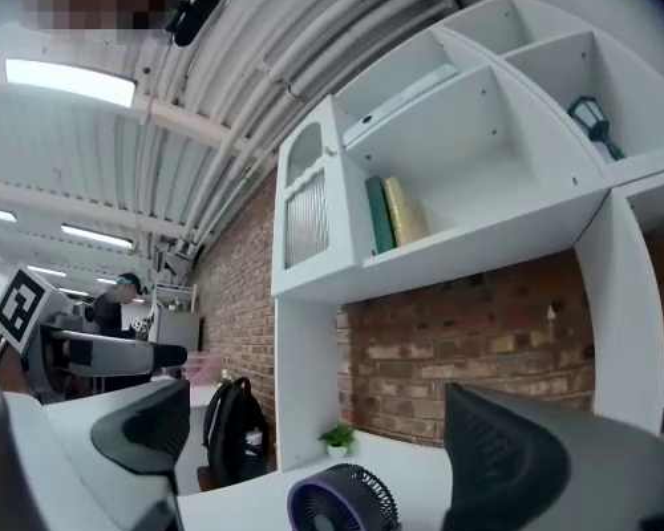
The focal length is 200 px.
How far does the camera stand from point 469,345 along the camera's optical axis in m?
0.474

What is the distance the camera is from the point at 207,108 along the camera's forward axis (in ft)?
4.490

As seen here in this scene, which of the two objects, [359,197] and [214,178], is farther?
[214,178]

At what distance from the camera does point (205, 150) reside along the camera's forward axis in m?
1.751

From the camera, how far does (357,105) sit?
2.122 ft

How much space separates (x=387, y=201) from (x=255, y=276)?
3.999 ft

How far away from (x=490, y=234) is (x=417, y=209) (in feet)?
0.914

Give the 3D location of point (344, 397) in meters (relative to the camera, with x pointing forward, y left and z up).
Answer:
(0.684, -0.059, -0.508)

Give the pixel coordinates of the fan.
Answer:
(344, 523)

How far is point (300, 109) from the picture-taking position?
1.247m

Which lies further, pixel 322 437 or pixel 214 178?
pixel 214 178

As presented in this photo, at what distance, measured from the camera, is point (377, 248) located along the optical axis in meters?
0.461

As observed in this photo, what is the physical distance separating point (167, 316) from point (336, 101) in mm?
2742

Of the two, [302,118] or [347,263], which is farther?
[302,118]

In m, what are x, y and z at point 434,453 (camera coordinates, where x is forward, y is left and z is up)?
(0.360, -0.277, -0.464)

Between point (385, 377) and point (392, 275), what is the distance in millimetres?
390

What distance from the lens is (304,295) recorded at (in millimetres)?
585

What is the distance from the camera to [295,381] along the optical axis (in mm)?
525
